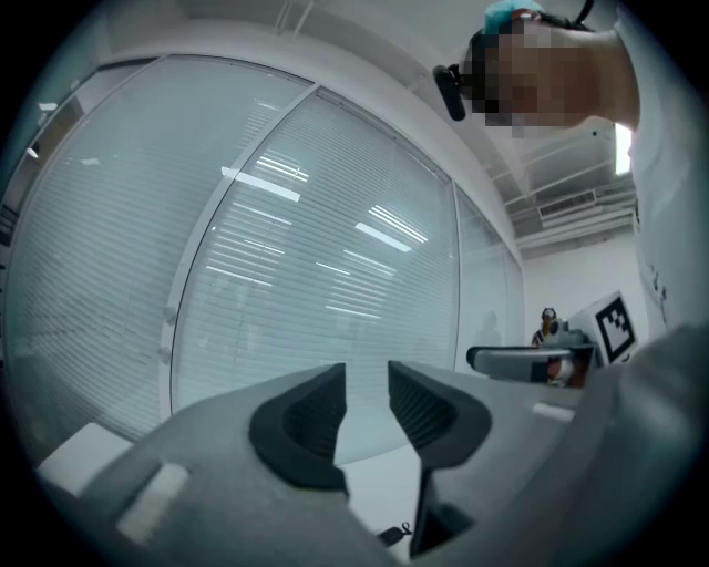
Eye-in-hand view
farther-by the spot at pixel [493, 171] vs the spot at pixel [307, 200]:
1339 mm
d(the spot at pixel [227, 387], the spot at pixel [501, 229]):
2743 mm
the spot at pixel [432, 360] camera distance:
734 mm
